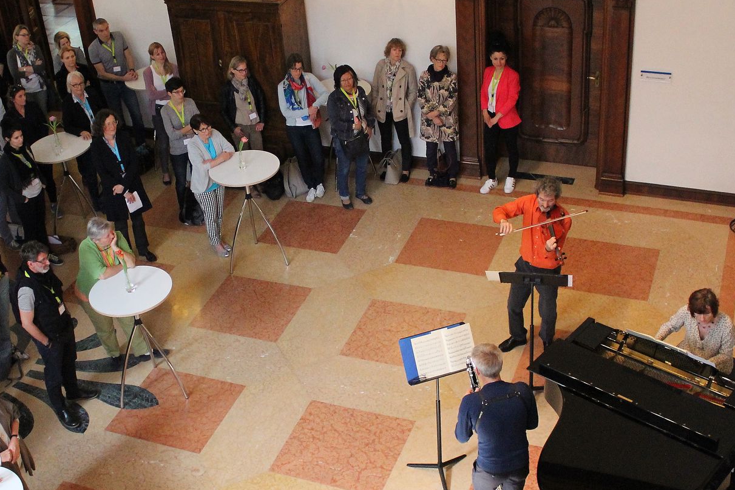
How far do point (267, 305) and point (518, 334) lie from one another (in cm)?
226

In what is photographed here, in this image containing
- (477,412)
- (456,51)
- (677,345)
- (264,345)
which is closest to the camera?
(477,412)

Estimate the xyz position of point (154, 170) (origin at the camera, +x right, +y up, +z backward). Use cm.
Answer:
(-251, 88, -1098)

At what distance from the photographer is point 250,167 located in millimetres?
8614

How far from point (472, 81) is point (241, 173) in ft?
8.86

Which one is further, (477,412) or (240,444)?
(240,444)

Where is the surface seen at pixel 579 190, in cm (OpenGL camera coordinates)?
(217, 56, -986)

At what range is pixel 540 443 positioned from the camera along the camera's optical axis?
22.3 ft

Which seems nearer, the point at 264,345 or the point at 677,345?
the point at 677,345

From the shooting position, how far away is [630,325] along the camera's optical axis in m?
7.94

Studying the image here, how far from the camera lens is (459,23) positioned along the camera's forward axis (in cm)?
937

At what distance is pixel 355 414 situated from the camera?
23.6ft

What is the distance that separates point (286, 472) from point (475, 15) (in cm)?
490

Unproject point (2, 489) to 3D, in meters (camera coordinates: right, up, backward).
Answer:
(-2.13, -1.42, -5.41)

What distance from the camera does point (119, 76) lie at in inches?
418

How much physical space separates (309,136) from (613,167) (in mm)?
3062

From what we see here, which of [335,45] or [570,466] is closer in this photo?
[570,466]

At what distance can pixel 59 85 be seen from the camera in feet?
36.6

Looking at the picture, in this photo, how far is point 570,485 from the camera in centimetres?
528

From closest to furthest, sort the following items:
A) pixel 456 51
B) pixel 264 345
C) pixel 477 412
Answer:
pixel 477 412
pixel 264 345
pixel 456 51

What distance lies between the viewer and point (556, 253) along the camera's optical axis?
22.9 feet

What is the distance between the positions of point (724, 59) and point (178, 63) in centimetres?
557

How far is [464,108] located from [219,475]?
484cm
